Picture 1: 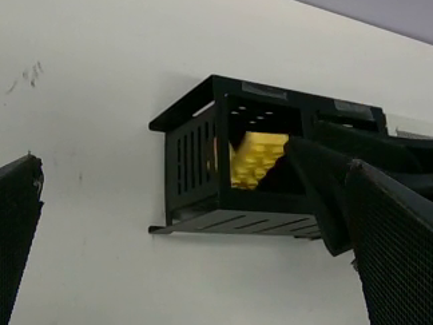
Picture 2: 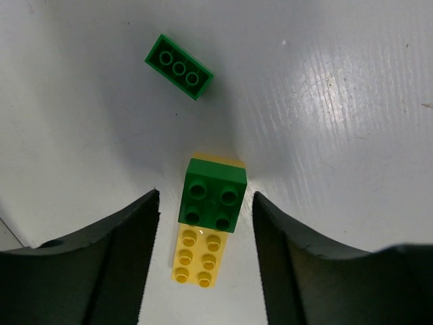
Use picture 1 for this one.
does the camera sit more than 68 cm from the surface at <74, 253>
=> No.
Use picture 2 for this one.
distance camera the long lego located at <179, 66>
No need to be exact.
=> 13 cm.
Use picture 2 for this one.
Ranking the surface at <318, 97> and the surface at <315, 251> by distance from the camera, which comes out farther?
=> The surface at <318, 97>.
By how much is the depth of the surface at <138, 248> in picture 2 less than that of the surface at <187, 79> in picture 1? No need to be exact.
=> 44 cm.
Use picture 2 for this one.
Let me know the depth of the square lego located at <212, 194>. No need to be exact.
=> 14 cm.
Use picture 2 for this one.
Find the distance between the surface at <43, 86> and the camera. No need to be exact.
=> 15 cm.
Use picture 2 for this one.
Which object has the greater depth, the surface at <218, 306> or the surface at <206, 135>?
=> The surface at <218, 306>.
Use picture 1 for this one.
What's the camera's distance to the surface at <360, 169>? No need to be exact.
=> 14 cm.
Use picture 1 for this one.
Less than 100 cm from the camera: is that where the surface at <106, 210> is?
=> Yes.
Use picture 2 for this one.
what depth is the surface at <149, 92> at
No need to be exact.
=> 15 cm.
